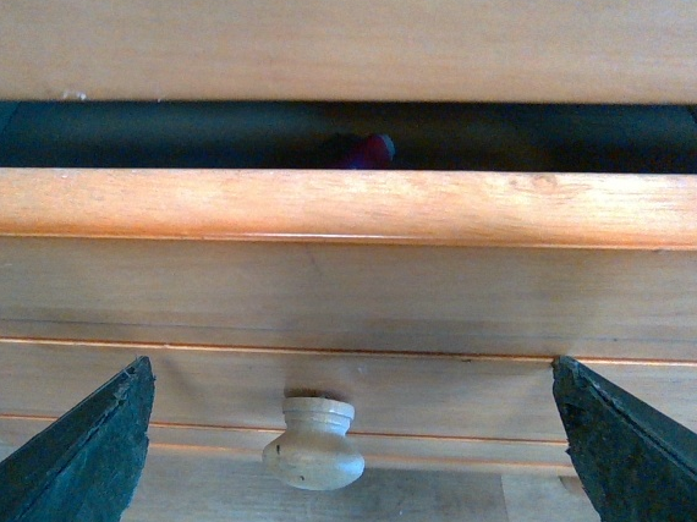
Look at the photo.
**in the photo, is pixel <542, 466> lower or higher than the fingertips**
lower

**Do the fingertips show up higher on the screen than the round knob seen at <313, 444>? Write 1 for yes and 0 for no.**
1

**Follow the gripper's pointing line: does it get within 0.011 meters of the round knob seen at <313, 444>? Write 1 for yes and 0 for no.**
0

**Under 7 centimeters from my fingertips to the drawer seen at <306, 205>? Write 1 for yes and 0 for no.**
1

